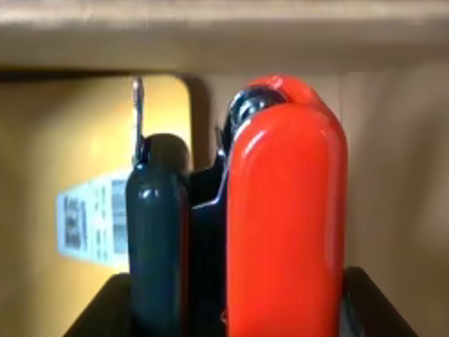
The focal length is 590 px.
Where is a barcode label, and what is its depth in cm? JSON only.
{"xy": [92, 204], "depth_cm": 15.8}
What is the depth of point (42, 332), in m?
0.157
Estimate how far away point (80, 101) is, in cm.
15.9
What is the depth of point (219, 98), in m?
0.171
